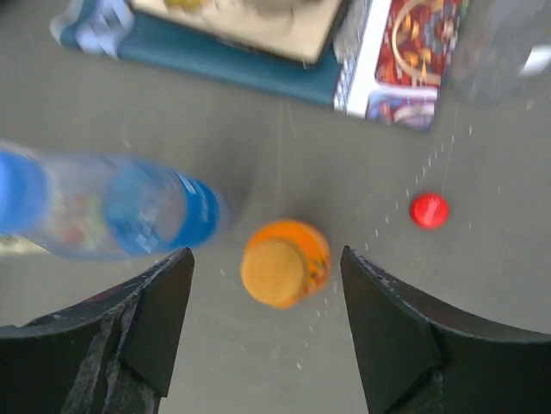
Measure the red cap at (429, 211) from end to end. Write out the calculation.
Physical size ≈ 3.0 cm
Edges: (410, 211), (448, 211)
Size in pixels = 448 − 410 = 38 px
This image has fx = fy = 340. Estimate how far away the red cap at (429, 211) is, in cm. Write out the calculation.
Depth = focal length × physical size ÷ size in pixels = 340 × 3.0 ÷ 38 = 26.8 cm
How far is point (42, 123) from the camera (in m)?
0.37
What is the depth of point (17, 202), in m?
0.12
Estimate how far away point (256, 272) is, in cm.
20.1
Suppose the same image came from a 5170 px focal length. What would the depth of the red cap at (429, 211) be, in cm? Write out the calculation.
Depth = focal length × physical size ÷ size in pixels = 5170 × 3.0 ÷ 38 = 408.2 cm
